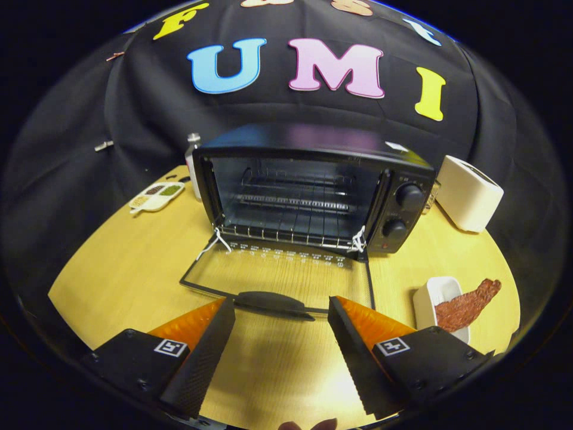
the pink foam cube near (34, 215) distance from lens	No pink foam cube visible.
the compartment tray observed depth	472 mm.
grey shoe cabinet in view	False.
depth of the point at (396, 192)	227 mm.
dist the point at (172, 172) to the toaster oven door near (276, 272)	634 mm.
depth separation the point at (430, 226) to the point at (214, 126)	310 mm.
